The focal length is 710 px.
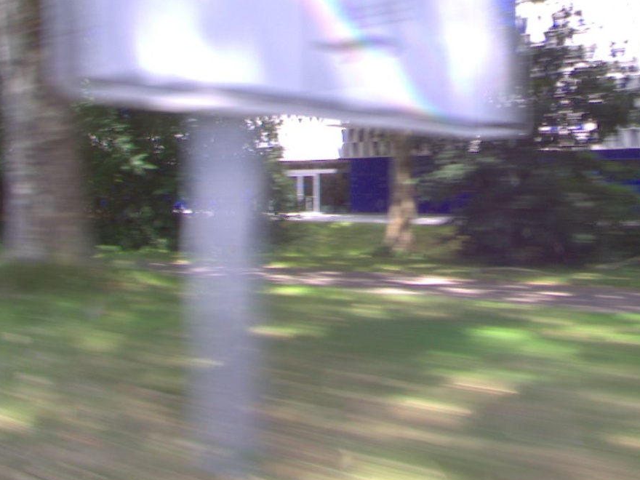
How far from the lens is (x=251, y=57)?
3674 millimetres

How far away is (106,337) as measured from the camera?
6.85m

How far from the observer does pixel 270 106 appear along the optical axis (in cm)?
378

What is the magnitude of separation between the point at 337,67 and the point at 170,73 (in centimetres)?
106

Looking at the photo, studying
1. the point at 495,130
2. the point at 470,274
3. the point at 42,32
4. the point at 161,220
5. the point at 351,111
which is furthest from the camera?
the point at 161,220

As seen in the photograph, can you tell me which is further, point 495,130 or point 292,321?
point 292,321

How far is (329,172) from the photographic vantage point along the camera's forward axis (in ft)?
136

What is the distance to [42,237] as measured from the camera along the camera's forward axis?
9.92m

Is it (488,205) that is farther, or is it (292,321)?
(488,205)

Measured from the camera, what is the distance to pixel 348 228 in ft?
99.8

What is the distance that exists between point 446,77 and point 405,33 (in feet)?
1.57

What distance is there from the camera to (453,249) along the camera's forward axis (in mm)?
25532

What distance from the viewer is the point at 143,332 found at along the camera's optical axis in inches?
271

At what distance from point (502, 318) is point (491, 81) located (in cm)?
327

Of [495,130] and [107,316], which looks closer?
[495,130]

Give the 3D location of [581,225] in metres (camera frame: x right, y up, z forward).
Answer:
(6.30, 0.30, 16.49)

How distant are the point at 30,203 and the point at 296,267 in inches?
324

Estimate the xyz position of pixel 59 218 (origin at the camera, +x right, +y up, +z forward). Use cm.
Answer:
(-329, 28, 1003)

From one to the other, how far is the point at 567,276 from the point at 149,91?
43.4ft

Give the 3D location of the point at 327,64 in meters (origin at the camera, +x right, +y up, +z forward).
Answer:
(0.05, 0.95, 4.04)

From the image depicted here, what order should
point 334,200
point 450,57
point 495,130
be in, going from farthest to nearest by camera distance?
point 334,200 → point 495,130 → point 450,57

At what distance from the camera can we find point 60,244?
987 centimetres

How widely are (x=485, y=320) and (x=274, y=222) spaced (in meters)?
23.1
